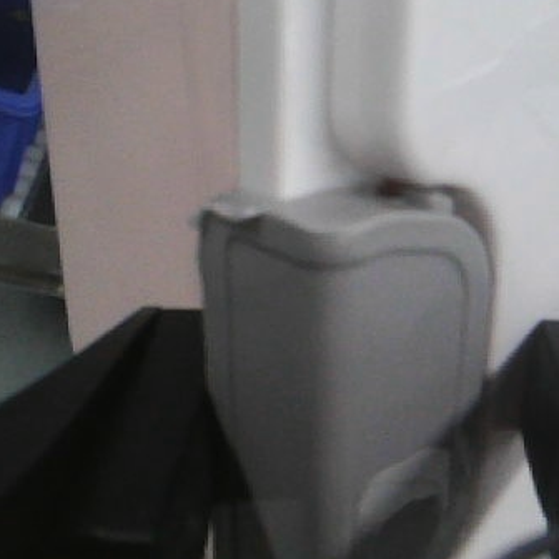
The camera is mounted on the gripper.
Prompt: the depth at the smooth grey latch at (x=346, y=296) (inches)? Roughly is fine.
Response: About 3 inches.

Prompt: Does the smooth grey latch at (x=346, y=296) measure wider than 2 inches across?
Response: No

